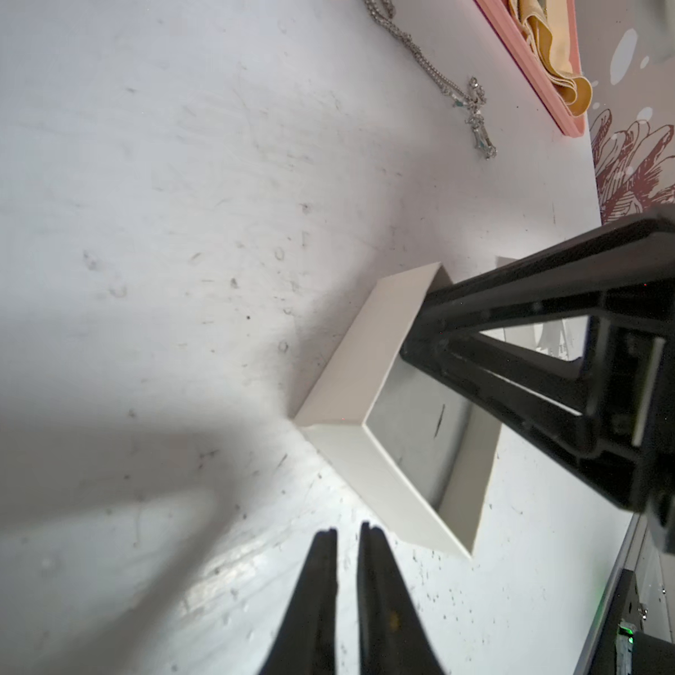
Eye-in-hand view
Question: For alignment with the tray at (530, 61), how should the TCP move sideways and vertically in the tool frame?
Answer: Right 15.4 cm / up 13.3 cm.

Question: Determine if the end effector, advanced 20 cm along its pointing direction, would still be short of the tray at (530, 61). Answer yes or no.
Answer: Yes.

